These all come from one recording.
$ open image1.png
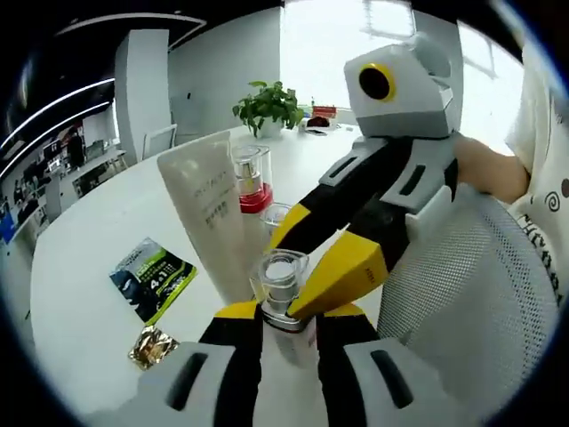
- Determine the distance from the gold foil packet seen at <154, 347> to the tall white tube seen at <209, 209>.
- Straight line: 19.5 cm.
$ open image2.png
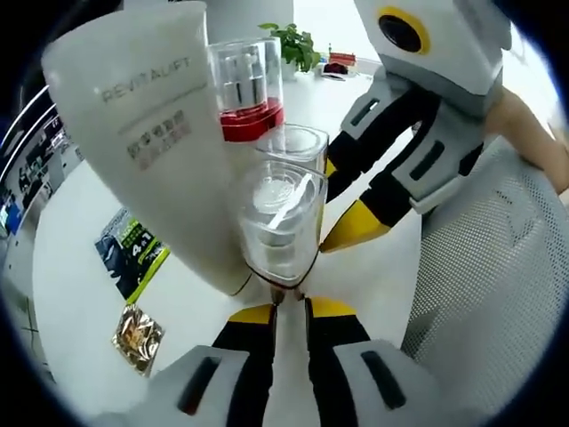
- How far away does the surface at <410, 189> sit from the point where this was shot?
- Somewhere near 8.1 cm.
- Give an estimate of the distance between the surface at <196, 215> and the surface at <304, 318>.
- Around 12.0 cm, point to point.
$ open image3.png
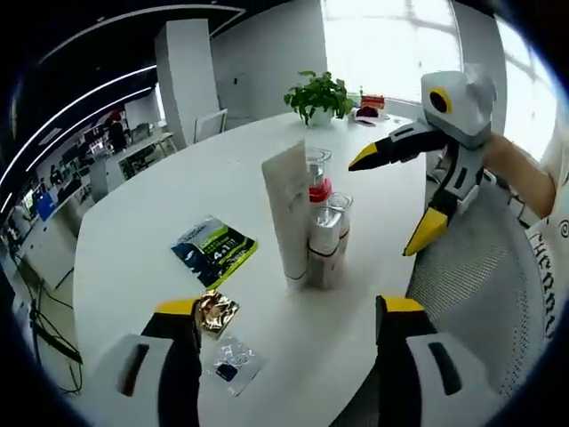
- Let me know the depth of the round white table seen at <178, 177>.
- Depth: 61.9 cm.
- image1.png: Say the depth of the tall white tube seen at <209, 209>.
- 10.6 cm or so.
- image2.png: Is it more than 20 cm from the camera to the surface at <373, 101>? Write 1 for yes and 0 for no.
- 0
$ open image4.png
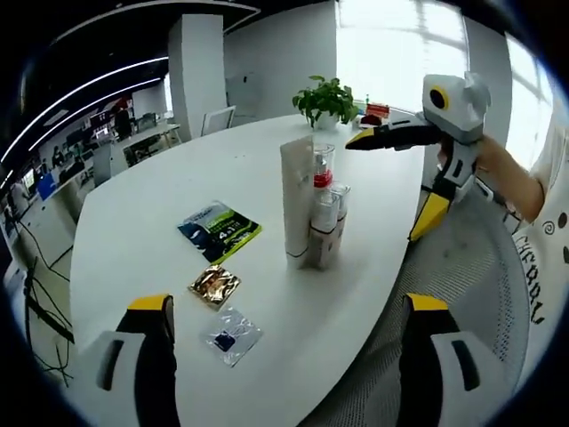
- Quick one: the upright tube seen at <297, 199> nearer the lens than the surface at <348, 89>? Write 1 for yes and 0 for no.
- 1
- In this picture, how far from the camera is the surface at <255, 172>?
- About 55.5 cm from the camera.
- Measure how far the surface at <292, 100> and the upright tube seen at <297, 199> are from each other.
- It comes to 101.3 cm.
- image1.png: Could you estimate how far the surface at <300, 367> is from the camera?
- That's 13.9 cm.
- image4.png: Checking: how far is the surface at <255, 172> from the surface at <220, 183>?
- About 11.5 cm, straight-line.
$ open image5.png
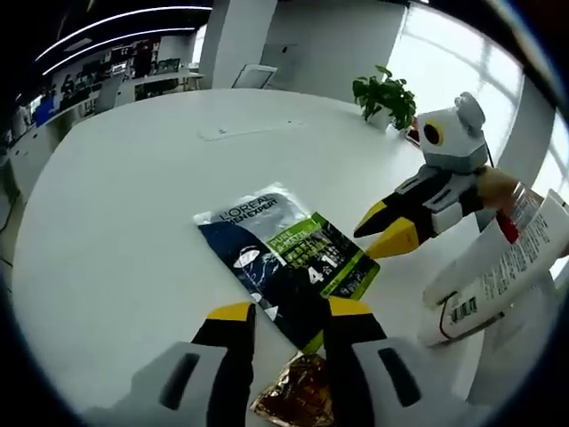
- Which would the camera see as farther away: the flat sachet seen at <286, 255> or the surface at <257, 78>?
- The surface at <257, 78> is further away.
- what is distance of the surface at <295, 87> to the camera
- It's roughly 252.1 cm from the lens.
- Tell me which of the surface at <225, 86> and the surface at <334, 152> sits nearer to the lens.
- Looks like the surface at <334, 152>.
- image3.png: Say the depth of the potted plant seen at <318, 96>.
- Roughly 83.5 cm from the viewpoint.
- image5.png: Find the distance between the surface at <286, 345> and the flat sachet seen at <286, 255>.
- 7.7 cm
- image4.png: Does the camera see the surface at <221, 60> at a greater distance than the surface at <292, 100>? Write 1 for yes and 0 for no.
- 1
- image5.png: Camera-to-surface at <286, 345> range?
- It's 10.9 cm away.
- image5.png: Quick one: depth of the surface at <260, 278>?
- Maybe 14.1 cm.
